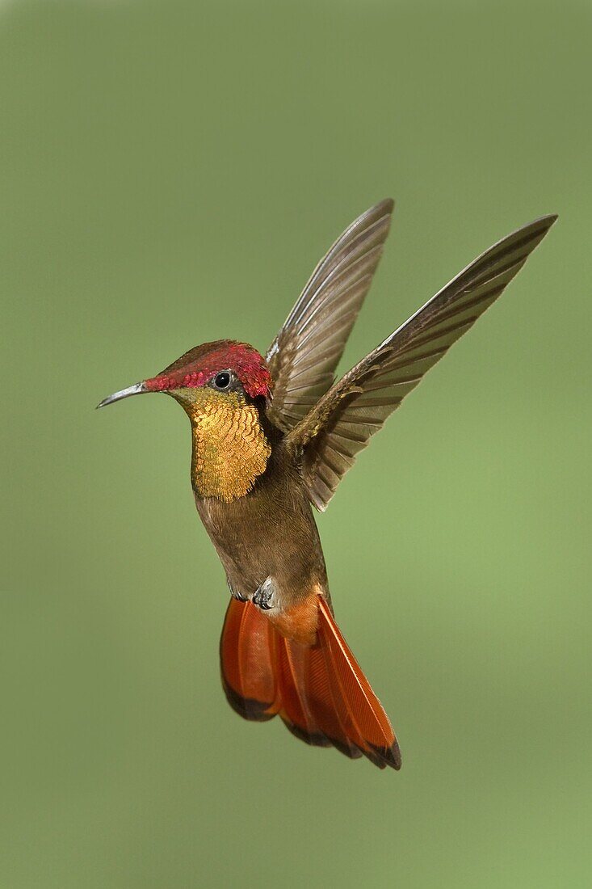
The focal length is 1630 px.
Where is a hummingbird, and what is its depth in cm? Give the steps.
Location: (302, 465)
Edges: (254, 719), (378, 204)
Apparent size = √((378 − 254)² + (719 − 204)²) = 530 px
Actual size ≈ 8.3 cm
Distance from the camera = focal length × actual size / apparent size = 1630 × 8.3 / 530 = 25.5 cm
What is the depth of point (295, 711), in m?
0.28
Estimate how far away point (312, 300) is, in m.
0.28
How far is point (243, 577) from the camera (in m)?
0.25
